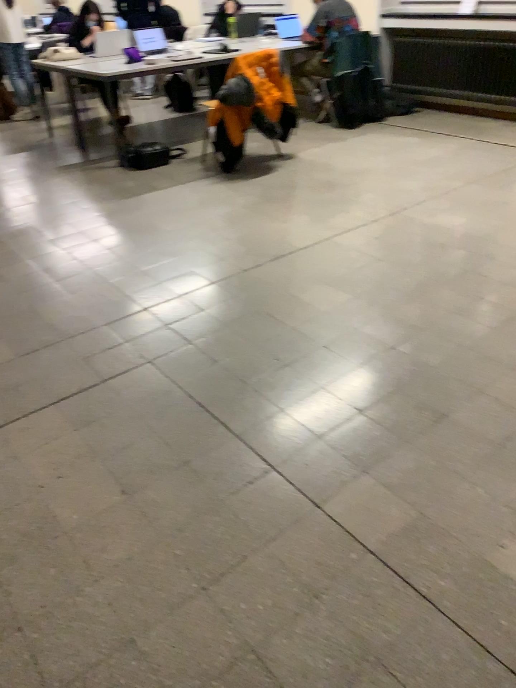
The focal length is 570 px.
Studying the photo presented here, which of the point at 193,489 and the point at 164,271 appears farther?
the point at 164,271

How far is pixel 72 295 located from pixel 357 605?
81.3 inches

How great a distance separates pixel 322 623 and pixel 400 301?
5.33ft

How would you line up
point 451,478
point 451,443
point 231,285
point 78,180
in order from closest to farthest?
1. point 451,478
2. point 451,443
3. point 231,285
4. point 78,180

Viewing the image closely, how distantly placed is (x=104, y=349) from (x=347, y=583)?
1430mm

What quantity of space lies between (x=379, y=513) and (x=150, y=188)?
10.9ft

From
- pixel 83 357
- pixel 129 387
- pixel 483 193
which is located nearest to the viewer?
pixel 129 387

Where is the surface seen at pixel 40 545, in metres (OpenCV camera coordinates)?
(-0.60, 0.58, 1.58)

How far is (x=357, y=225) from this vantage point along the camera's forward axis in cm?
346

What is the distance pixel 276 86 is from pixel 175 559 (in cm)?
381

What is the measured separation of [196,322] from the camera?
2574mm

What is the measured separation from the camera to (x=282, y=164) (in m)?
4.69

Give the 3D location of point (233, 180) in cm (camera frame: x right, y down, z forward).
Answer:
(-18, -120, 437)

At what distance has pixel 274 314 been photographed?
260 cm

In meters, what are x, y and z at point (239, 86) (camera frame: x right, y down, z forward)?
(-0.13, -1.91, 4.36)

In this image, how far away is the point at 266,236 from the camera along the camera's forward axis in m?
3.38

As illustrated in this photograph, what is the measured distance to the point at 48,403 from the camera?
2.12 m

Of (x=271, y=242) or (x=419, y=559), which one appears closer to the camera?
(x=419, y=559)

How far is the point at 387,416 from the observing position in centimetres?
196

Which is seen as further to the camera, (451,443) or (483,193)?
(483,193)

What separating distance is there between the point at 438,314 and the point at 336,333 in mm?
477

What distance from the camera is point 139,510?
1667 millimetres

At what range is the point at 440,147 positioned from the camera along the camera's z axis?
4883mm
